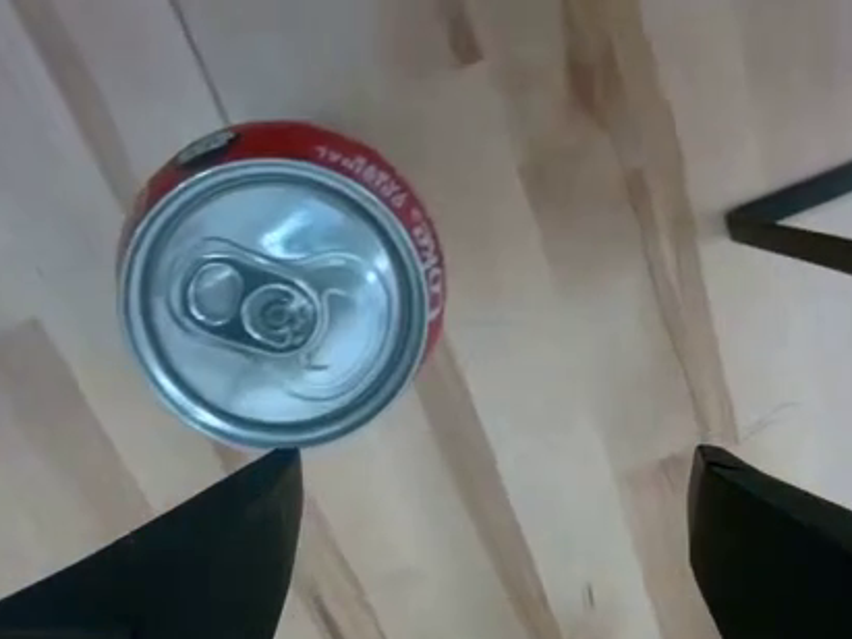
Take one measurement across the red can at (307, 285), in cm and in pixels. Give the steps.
Actual size ≈ 5.8 cm
Opposite edges: (119, 285), (444, 285)
Size in pixels = 444 − 119 = 325 px
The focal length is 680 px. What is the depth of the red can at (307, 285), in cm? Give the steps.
Depth = focal length × actual size ÷ size in pixels = 680 × 5.8 ÷ 325 = 12.1 cm
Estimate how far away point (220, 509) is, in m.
0.081
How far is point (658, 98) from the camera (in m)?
0.239
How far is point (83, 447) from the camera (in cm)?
25.3
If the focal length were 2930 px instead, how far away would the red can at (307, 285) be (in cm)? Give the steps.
Depth = focal length × actual size ÷ size in pixels = 2930 × 5.8 ÷ 325 = 52.3 cm
